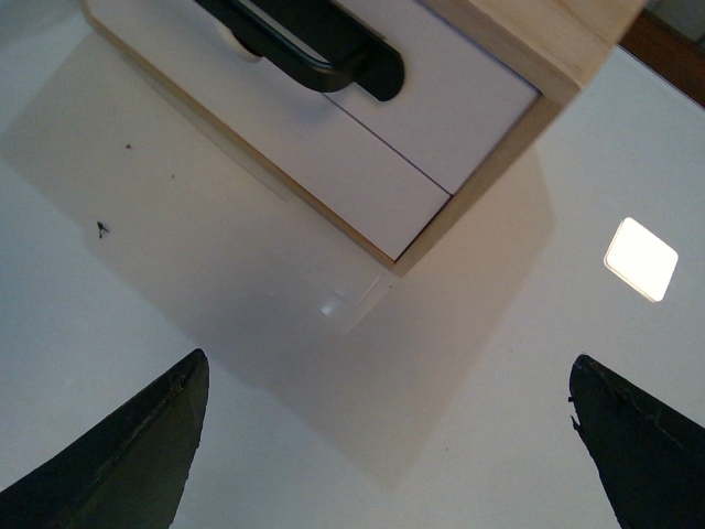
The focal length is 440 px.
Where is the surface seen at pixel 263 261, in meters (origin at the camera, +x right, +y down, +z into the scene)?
(-0.069, -0.006, 0.339)

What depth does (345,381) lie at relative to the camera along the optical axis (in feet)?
1.066

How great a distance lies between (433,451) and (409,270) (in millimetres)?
136

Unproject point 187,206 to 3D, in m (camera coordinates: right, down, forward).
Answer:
(-0.128, -0.049, 0.340)

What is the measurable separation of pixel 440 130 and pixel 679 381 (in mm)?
359

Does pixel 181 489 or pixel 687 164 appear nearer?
pixel 181 489

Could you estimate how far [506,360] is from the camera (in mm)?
363

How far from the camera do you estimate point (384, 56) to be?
203 millimetres

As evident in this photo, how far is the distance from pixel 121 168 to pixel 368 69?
0.743 ft

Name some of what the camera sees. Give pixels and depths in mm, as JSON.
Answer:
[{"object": "handle", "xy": [321, 50], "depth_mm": 207}]

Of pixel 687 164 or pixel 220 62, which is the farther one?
pixel 687 164

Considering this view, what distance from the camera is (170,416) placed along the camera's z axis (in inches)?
3.20

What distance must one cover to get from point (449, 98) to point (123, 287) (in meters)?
0.250

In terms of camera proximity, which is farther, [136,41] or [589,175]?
[589,175]

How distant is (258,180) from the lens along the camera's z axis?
14.22 inches

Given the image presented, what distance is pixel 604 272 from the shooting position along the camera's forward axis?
42.4 cm

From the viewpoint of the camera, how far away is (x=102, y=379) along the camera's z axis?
0.286m

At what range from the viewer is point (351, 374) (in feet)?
1.076
